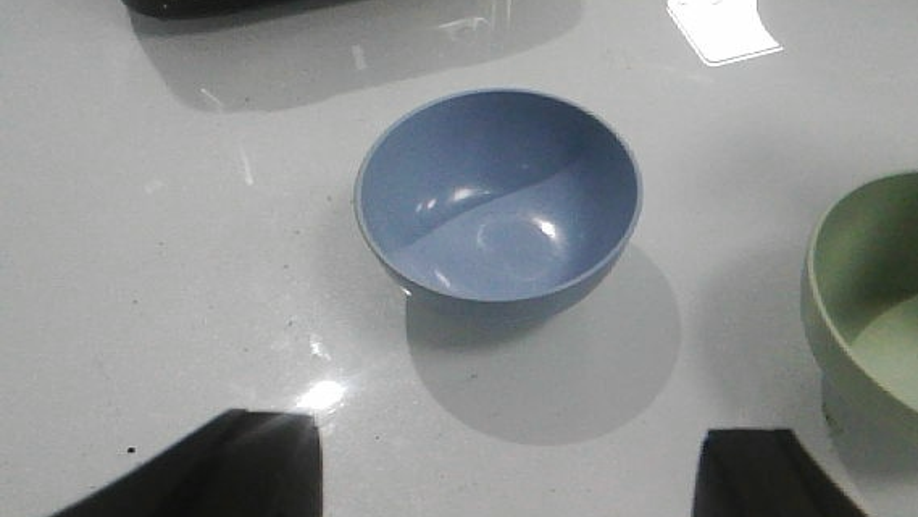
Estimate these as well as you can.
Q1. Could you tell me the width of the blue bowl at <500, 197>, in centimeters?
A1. 13.1 centimeters

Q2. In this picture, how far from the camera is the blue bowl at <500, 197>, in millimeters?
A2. 432 millimeters

